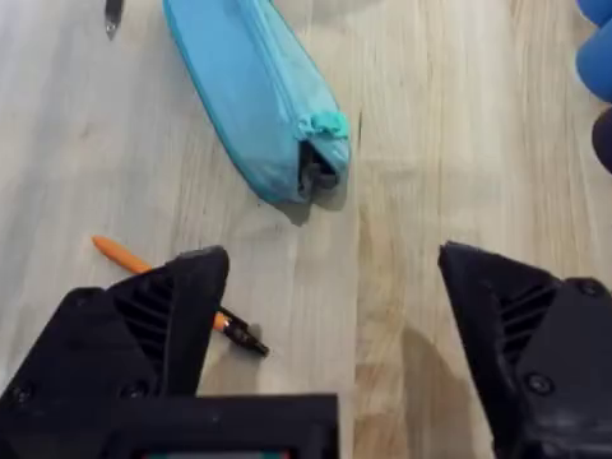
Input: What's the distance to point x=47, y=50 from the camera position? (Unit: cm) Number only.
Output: 38.8
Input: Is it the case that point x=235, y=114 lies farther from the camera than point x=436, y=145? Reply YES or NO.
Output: NO
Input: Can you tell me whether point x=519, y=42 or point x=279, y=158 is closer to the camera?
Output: point x=279, y=158
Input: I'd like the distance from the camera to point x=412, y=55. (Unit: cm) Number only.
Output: 39.7
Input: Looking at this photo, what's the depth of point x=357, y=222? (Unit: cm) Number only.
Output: 35.0
